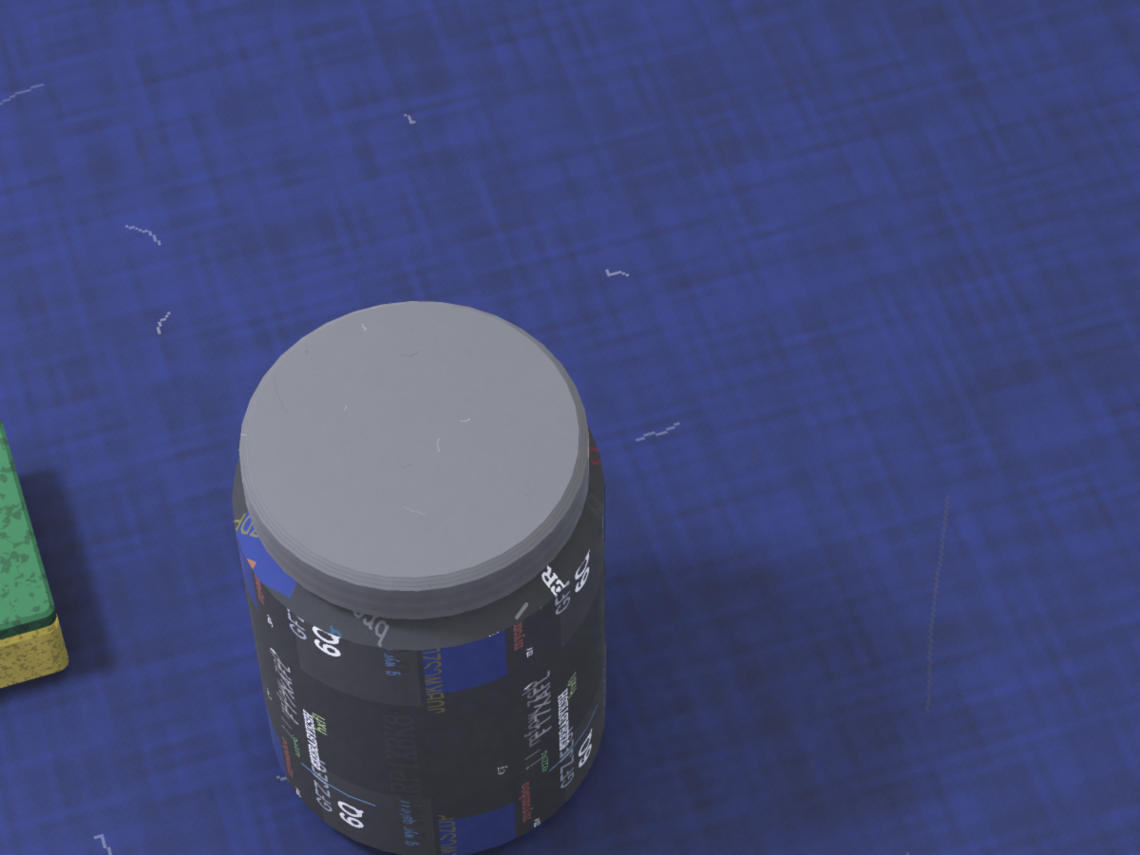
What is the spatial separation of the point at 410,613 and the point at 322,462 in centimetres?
3.7

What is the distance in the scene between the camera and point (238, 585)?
814 mm

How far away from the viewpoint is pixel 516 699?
71.7 centimetres

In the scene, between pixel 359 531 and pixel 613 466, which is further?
pixel 613 466

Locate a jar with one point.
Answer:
(425,576)

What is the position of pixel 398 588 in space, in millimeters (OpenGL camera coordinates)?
(-34, -32, -676)

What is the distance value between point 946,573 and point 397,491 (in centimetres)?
18.0

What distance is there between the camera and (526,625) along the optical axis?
0.695 m

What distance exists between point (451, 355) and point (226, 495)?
0.140 meters

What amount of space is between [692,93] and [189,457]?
0.563 feet

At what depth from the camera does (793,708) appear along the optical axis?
0.793 meters

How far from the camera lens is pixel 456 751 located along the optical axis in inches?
28.56

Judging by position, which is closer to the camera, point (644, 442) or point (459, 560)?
point (459, 560)

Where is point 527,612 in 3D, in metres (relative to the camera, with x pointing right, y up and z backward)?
(-0.009, -0.038, -0.693)

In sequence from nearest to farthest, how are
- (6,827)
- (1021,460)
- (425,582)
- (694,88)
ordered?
(425,582) → (6,827) → (1021,460) → (694,88)

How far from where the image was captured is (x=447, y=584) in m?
0.676

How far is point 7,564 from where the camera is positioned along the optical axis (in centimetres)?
78.5

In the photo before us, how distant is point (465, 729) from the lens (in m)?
0.718
